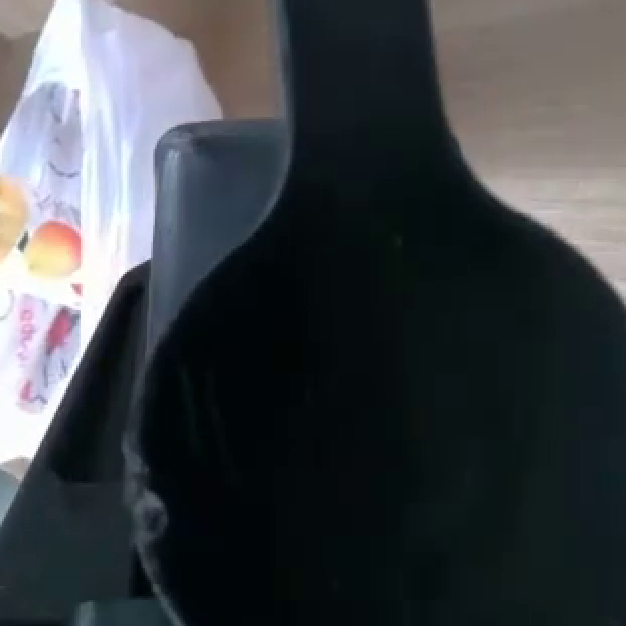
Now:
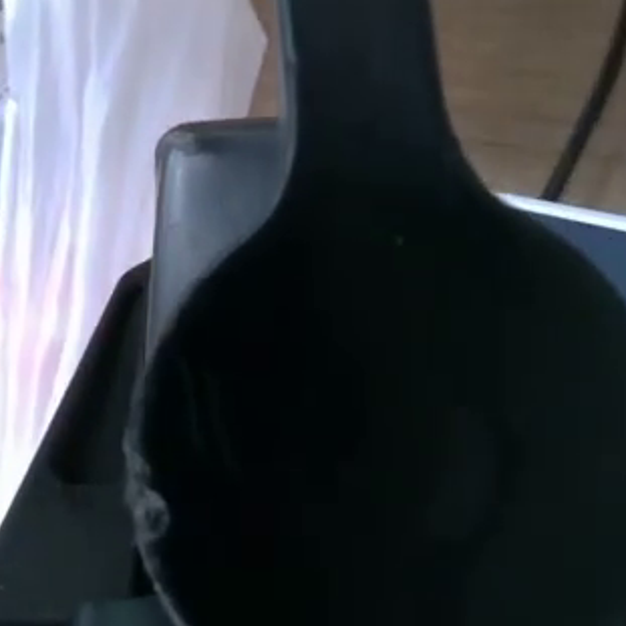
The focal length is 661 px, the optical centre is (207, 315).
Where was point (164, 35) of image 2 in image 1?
[160, 117]
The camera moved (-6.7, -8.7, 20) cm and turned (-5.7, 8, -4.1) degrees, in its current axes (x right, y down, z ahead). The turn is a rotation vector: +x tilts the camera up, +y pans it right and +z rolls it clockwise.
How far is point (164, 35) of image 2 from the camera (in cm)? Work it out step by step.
In image 1: (160, 117)
Lens distortion: small
Corrected for the turn = (160, 117) rotated by (5.7, -8, 4.1) degrees = (80, 32)
Shift in x = 80 - 164 = -84 px
Pixels from centre = 80 - 207 = -127 px
Depth = (focal length * move right - pixels from centre * move ahead) / shift = (661 * (-6.7) - (-127) * 20) / (-84) = (-4428.7 - (-2540)) / (-84) = -1888.7 / (-84) = 22.5 cm
